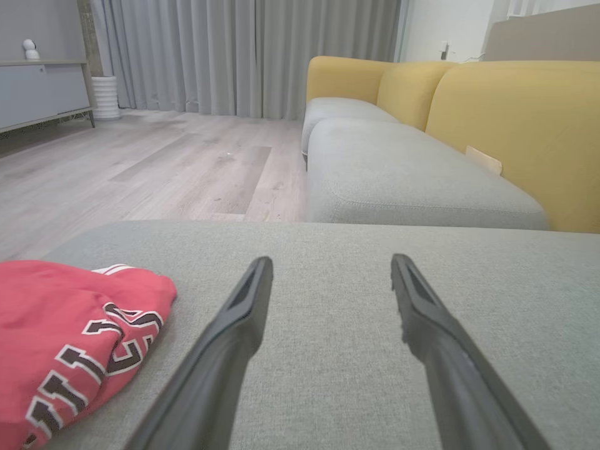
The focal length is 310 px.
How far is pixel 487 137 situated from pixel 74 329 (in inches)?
47.57

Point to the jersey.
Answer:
[42, 337]

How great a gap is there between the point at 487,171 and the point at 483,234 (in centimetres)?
55.7

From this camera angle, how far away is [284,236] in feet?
1.382

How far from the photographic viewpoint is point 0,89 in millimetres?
1790

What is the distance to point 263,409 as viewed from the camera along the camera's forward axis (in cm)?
20.3

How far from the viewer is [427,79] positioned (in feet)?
5.209

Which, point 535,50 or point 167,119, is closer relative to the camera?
point 535,50

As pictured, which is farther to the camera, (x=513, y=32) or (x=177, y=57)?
(x=177, y=57)

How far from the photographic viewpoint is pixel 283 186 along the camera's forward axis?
66.11 inches

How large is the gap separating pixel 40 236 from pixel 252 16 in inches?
120.95

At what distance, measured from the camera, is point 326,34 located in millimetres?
3307

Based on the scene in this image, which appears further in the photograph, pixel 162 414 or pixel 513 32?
pixel 513 32

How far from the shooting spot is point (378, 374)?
223mm

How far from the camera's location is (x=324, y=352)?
0.241m

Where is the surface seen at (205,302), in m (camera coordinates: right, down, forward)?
(-0.088, 0.073, 0.293)

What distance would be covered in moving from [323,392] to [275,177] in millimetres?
1628

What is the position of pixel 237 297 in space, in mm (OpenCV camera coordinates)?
(-17, 21, 88)
